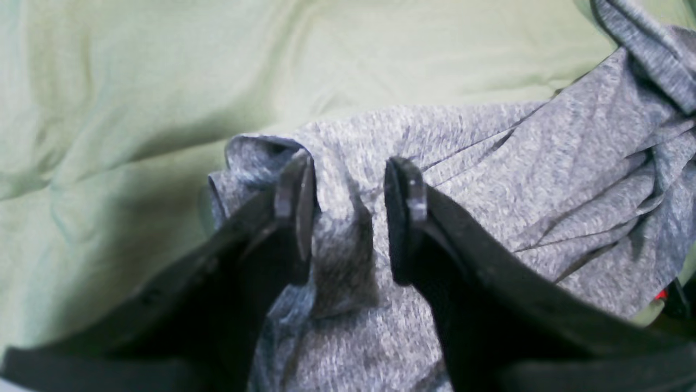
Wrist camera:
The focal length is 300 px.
How far back from the lens is the T-shirt located at (544, 179)?
1) 27 cm
2) 19 cm
2) 19 cm
How far is the T-shirt located at (544, 179) to the green cloth located at (136, 81)?
1) 23 cm
2) 15 cm
1) 23 cm
Is it the case that the green cloth located at (136, 81) lies farther from the camera than the spot at pixel (638, 139)?
1) No
2) Yes
1) No
The spot at pixel (100, 157) — depth?
1) 28 cm
2) 124 cm
3) 59 cm
4) 14 cm
4) 14 cm
the depth at the spot at pixel (454, 218)?
1) 25 cm
2) 14 cm
3) 8 cm
4) 4 cm
3) 8 cm
Is the spot at pixel (551, 269) nearer the camera than the spot at pixel (61, 214), or is it the reverse?
1) the spot at pixel (551, 269)
2) the spot at pixel (61, 214)
2) the spot at pixel (61, 214)
Range to the spot at pixel (615, 141)?
1) 12 cm
2) 21 cm
3) 39 cm
2) 21 cm
